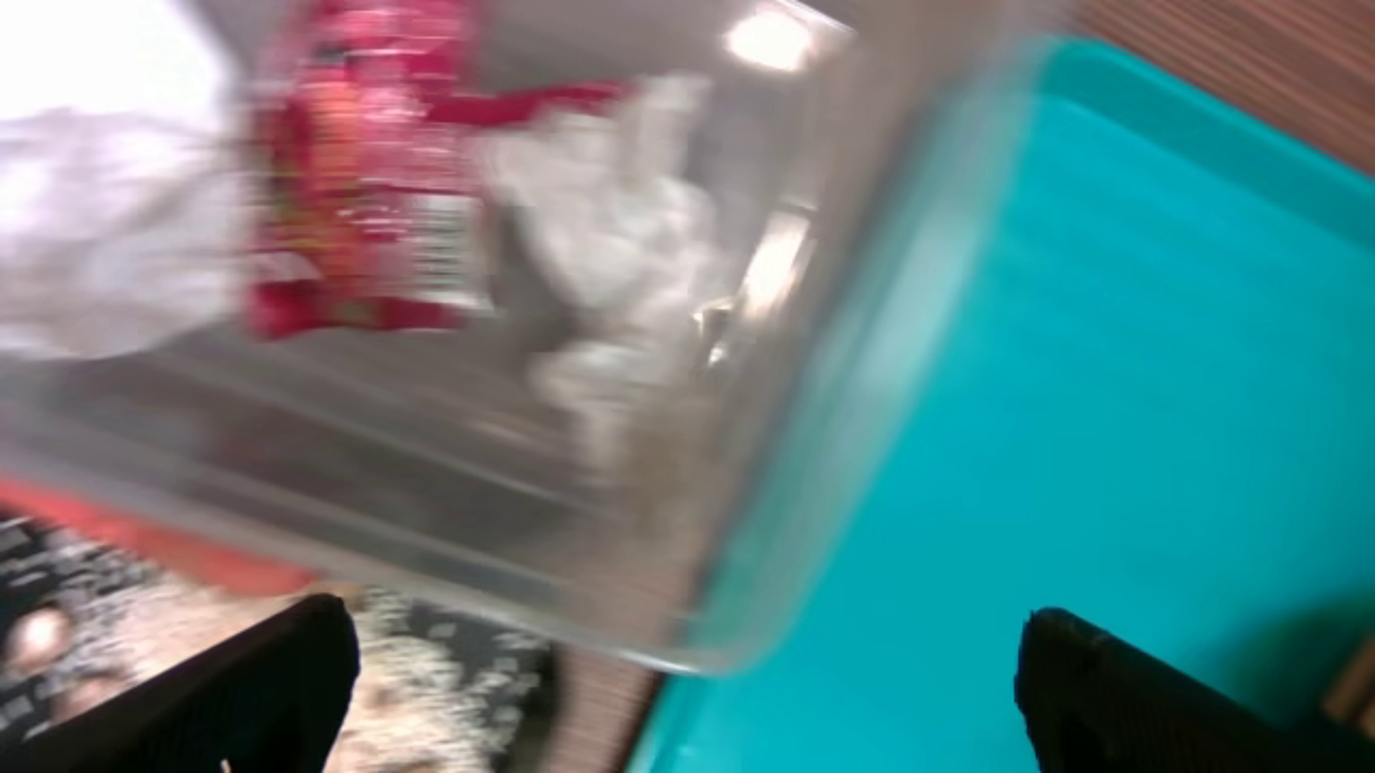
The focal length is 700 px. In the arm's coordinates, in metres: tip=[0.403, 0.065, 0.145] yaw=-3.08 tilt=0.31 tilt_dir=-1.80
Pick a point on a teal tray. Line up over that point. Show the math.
Teal tray: at (1129, 473)
Where the gripper would land: (651, 443)
Error right in the picture ≈ 0.180 m
Error up in the picture ≈ -0.022 m
Picture right, in the arm's axes = (cos(yaw), sin(yaw)) = (cos(-3.08), sin(-3.08)) = (-0.998, -0.062)
Picture up, in the arm's axes = (-sin(yaw), cos(yaw)) = (0.062, -0.998)
Move = error right * picture right + error up * picture up = 0.180 * (-0.998, -0.062) + (-0.022) * (0.062, -0.998) = (-0.181, 0.011) m
Goal = tip + move = (0.403, 0.065) + (-0.181, 0.011) = (0.222, 0.076) m
Length of the move = sqrt((-0.181)^2 + 0.011^2) = 0.181 m
Already lined up (within 0.02 m)? 0.181 >= 0.02, so no
